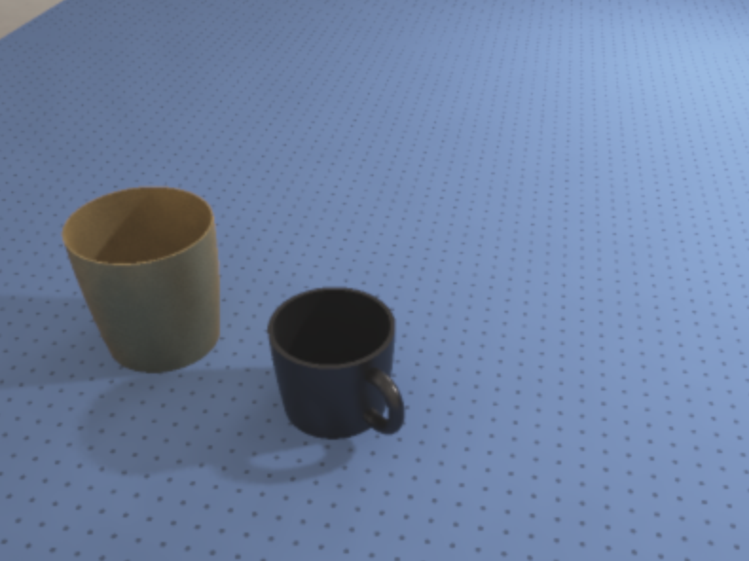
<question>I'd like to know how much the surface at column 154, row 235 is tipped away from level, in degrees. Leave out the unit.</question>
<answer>86</answer>
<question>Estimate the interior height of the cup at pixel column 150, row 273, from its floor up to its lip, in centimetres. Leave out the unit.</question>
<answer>9.4</answer>
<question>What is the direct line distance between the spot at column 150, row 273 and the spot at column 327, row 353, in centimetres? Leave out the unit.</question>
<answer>12.7</answer>
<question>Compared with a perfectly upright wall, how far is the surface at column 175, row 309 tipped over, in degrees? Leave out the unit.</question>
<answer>4</answer>
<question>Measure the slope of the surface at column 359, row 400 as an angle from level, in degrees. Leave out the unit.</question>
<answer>86</answer>
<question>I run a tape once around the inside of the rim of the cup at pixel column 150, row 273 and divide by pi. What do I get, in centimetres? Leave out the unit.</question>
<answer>9.0</answer>
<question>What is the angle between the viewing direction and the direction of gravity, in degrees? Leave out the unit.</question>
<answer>53</answer>
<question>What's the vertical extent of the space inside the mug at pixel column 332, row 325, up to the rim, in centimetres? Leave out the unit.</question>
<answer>5.6</answer>
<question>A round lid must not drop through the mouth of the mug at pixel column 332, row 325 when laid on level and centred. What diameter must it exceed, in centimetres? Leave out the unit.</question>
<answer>7.1</answer>
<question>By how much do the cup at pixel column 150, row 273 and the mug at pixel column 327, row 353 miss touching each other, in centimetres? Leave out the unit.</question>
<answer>5.7</answer>
